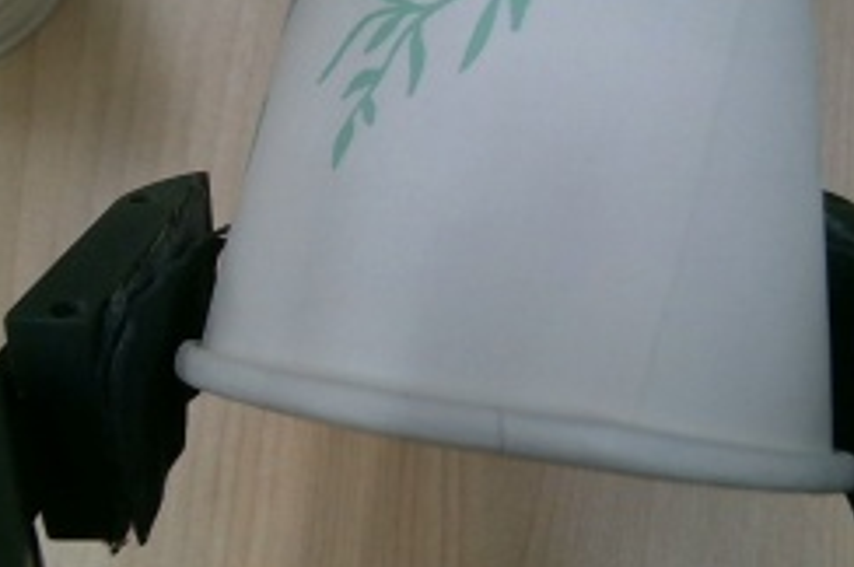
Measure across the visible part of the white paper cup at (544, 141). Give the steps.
True size ≈ 5.5 cm
Endpoints: (257, 141), (817, 141)
Apparent size = 817 − 257 = 560 px
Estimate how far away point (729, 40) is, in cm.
6.8
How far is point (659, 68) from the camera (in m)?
0.066
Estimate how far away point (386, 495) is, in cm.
17.1
